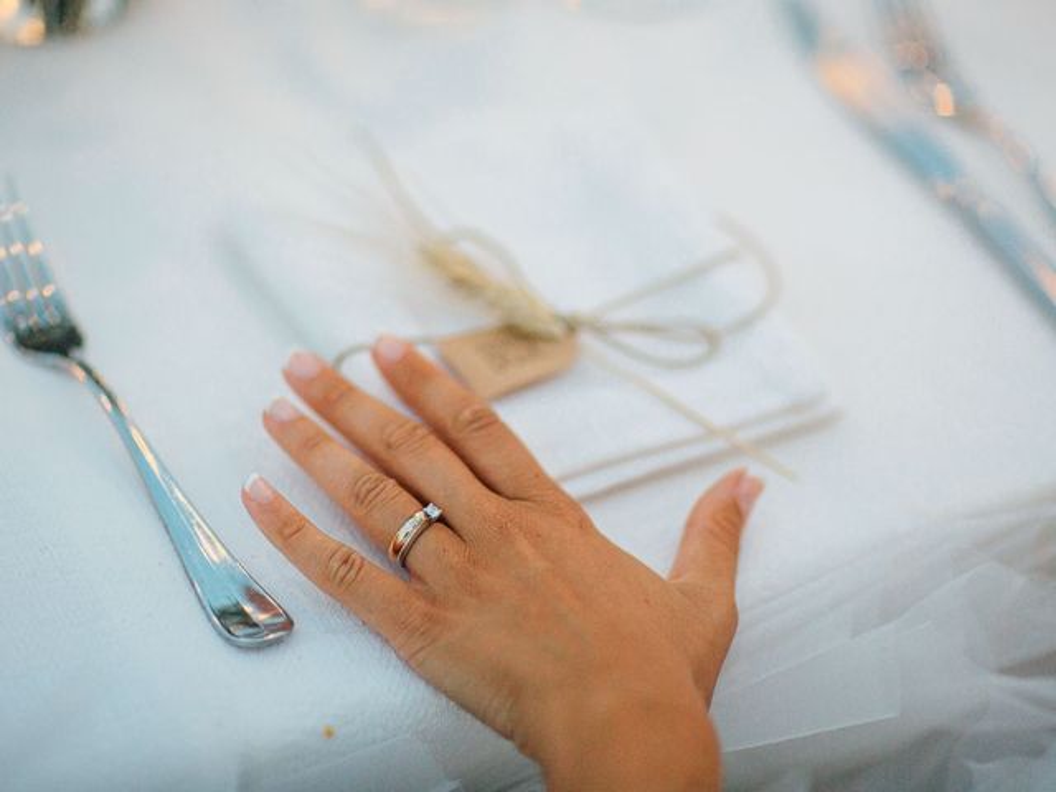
Between the silver ring @ (413, 532) and the white napkin @ (568, 258), the one closer to the camera is the silver ring.
The estimate for the length of the silver ring @ (413, 532) is 21 millimetres.
